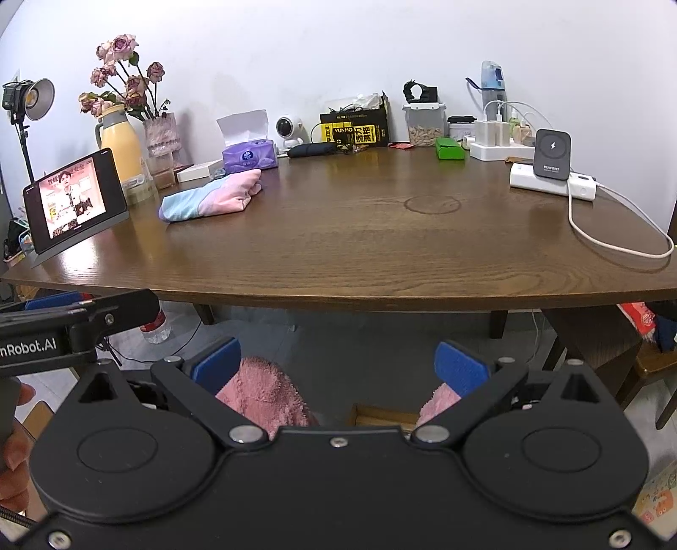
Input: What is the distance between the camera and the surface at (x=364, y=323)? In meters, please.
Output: 1.26
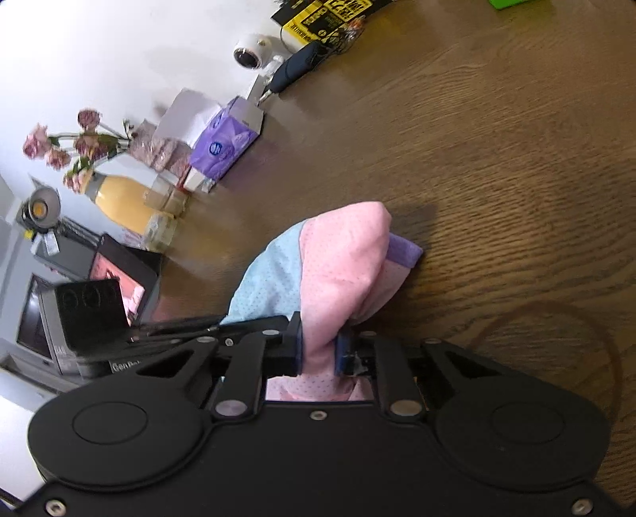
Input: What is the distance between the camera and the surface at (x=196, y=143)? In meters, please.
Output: 0.49
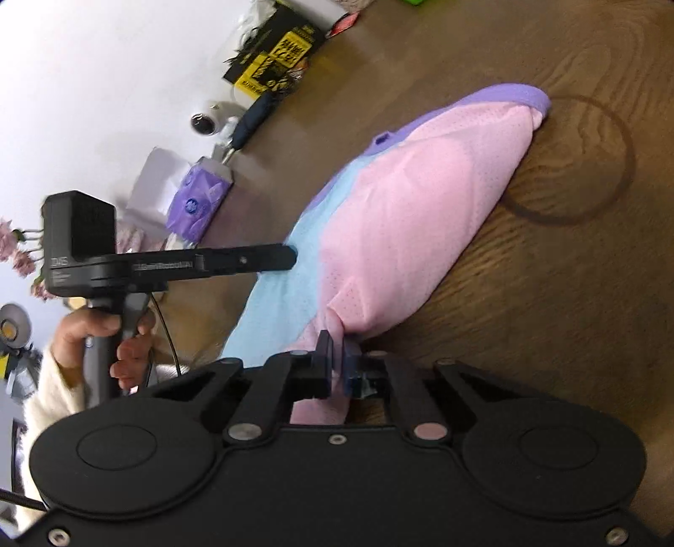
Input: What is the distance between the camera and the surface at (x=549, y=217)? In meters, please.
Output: 0.10
